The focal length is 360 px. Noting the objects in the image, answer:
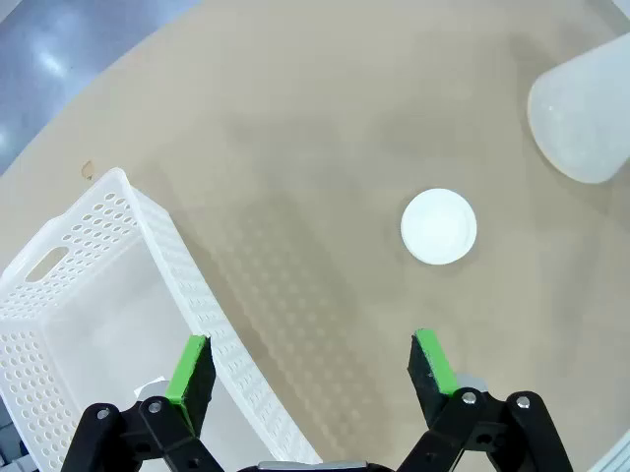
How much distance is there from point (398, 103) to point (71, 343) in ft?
1.159

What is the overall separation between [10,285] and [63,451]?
0.490ft

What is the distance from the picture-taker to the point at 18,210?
0.291m

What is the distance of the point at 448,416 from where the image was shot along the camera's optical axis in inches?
3.41

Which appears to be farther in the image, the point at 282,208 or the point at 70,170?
the point at 70,170

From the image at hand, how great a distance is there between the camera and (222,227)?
0.263 m

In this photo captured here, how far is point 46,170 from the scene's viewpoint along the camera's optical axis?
29.2 cm

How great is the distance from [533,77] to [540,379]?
10.23 inches

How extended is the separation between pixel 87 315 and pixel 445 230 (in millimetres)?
304

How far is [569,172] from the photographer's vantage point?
0.233 meters

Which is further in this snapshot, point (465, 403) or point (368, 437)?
point (368, 437)

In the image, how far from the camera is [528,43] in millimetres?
260

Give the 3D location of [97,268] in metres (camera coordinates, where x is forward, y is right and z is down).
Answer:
(0.266, -0.185, 0.023)

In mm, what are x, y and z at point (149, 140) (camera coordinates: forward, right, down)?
(281, -145, -90)

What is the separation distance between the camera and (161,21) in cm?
139.2

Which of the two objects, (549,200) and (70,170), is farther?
(70,170)

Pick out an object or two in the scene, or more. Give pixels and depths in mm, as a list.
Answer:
- flask [586,112]: 186 mm
- cap [439,227]: 242 mm

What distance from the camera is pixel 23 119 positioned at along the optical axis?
1.427 m
